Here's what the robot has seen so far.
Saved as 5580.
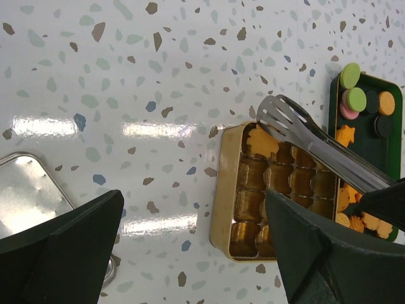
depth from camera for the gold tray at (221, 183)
Approx. 33.9 centimeters.

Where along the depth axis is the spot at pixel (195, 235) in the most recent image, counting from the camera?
Approx. 34.5 centimeters.

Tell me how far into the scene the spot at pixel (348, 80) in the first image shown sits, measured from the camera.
Approx. 42.8 centimeters.

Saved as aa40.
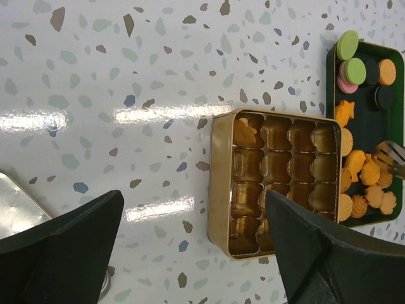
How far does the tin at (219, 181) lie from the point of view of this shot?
Approx. 30.5 centimeters.

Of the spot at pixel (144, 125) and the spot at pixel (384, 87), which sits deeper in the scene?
The spot at pixel (384, 87).

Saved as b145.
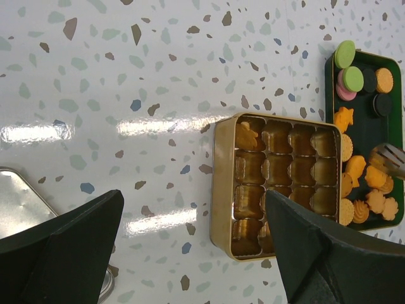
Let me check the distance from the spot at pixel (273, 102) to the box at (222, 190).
Approx. 17.0 centimeters.

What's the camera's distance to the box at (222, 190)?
Approx. 30.6 centimeters.

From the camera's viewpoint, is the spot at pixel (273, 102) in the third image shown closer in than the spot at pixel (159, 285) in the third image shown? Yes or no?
No.

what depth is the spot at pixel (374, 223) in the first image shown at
Approx. 45.3 centimeters.

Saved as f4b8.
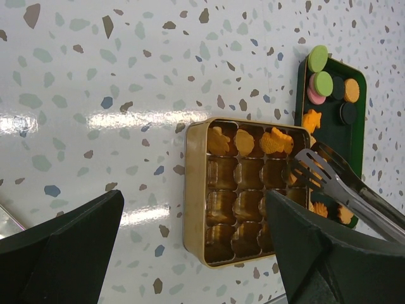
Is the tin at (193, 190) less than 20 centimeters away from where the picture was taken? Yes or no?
No.

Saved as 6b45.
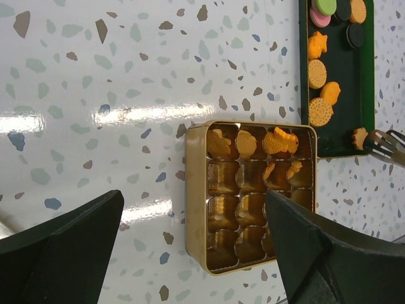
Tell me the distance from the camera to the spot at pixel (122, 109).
Approx. 28.9 centimeters.

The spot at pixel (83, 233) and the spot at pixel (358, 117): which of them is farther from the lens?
The spot at pixel (358, 117).

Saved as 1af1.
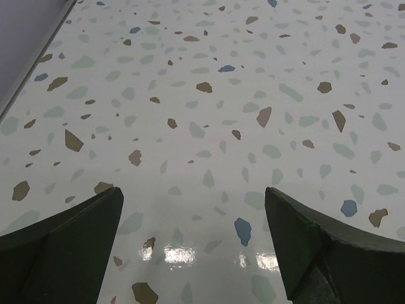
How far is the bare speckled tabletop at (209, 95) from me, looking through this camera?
Approx. 26.5 centimeters.

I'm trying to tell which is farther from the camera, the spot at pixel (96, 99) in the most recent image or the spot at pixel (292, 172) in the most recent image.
The spot at pixel (96, 99) in the most recent image.

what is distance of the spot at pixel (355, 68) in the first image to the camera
Approx. 42.8 centimeters.

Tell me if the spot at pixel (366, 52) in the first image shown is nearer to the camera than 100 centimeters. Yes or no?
Yes.

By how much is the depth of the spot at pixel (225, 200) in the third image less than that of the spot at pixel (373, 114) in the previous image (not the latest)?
17.2 centimeters.

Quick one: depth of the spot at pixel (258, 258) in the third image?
Approx. 29.8 centimeters.

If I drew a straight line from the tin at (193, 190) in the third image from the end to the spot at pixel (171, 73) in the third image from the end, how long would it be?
Approx. 15.6 centimeters.

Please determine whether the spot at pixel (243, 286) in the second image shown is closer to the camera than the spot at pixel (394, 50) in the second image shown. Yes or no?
Yes.

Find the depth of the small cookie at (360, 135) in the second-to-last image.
Approx. 46.1 centimeters.

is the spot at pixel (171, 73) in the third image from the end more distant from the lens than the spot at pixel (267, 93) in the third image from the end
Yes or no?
No.

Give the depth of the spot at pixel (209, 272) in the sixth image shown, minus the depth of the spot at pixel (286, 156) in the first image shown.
-17.9 centimeters.

